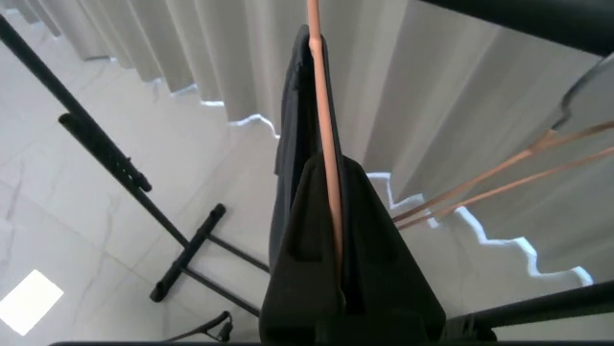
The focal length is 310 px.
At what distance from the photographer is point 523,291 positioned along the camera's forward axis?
112.3 cm

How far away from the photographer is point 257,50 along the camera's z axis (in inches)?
43.42

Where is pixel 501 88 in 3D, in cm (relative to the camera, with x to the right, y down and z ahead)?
(47.4, -20.3, 74.2)

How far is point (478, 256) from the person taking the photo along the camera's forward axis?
118.0cm

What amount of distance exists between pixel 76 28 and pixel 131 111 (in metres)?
0.529

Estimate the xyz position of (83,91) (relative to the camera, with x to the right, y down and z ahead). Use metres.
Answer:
(-1.105, -0.408, 1.546)

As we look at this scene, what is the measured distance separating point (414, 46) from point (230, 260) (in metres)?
0.925

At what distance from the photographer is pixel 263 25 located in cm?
98.4

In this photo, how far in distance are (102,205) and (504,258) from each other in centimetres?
159.3

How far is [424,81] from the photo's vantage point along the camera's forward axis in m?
0.859

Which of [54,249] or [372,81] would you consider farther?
[54,249]

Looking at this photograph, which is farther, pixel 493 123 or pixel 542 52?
pixel 493 123

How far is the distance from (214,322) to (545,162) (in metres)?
1.113

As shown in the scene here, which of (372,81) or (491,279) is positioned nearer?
(372,81)

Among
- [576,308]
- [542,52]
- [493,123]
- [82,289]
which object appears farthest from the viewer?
[82,289]

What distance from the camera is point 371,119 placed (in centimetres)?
105.6

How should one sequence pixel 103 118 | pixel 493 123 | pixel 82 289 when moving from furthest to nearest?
1. pixel 103 118
2. pixel 82 289
3. pixel 493 123

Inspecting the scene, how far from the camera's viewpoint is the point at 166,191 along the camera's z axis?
128.7cm

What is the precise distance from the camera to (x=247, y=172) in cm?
134.3

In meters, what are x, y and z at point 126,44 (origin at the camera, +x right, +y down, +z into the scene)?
(-0.815, -0.588, 1.412)

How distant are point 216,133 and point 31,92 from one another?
3.198ft

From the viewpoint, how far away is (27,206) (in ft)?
4.046

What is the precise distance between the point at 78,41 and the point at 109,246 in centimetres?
113.4
